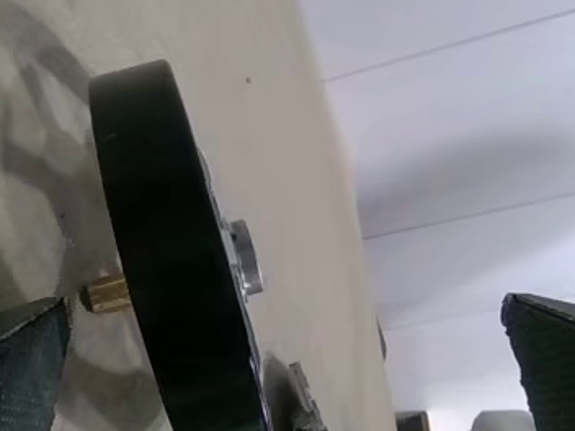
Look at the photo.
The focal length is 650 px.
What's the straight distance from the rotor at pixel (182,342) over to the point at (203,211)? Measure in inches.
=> 0.8in
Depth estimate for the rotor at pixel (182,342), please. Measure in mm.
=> 95mm
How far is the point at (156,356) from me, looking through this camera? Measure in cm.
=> 9.5cm
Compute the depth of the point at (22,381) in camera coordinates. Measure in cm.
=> 8.1cm
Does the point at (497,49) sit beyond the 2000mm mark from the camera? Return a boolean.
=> False
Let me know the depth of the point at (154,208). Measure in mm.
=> 96mm
